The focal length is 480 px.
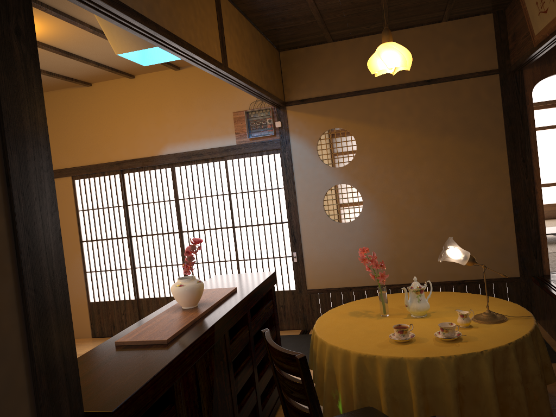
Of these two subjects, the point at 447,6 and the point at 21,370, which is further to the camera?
the point at 447,6

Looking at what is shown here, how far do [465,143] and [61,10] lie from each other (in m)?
3.77

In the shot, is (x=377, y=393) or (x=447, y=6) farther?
(x=447, y=6)

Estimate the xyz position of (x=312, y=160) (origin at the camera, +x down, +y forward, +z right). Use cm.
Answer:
(-36, 517, 37)

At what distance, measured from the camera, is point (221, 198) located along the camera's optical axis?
297 inches

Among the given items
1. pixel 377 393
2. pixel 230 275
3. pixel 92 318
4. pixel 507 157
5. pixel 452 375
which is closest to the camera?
pixel 452 375

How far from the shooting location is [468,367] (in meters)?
2.37

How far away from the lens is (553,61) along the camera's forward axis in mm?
4578

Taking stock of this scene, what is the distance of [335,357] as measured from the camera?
2700 millimetres

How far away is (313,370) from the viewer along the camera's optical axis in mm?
2993

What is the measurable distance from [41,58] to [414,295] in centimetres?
396

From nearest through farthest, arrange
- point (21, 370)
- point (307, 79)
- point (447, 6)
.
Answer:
point (21, 370) → point (447, 6) → point (307, 79)

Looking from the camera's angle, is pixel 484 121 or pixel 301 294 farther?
pixel 301 294

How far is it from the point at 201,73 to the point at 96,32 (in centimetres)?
159

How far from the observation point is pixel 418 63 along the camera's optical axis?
4.86 meters

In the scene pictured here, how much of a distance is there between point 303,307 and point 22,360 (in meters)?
4.10

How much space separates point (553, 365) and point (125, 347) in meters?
3.25

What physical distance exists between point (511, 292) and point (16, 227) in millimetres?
4649

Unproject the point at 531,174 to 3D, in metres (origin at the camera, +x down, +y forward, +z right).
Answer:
(-0.19, 4.67, 2.46)

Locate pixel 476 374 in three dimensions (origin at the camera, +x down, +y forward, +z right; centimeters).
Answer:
(89, 238, 98)

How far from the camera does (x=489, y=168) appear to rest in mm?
4757

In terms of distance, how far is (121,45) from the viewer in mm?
3608

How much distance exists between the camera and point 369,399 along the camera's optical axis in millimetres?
2533
